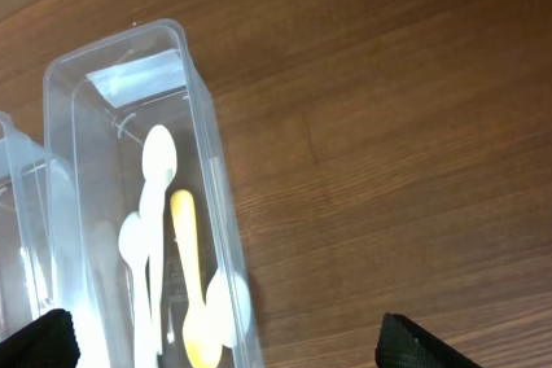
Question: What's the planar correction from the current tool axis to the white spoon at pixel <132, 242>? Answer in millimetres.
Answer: left 90 mm, then down 151 mm

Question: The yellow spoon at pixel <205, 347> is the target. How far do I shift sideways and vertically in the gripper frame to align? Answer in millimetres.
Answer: left 18 mm, then down 201 mm

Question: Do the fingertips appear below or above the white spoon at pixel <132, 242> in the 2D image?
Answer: below

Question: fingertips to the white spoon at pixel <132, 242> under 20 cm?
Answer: no

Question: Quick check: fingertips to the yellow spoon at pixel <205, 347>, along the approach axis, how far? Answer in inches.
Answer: 7.3 in

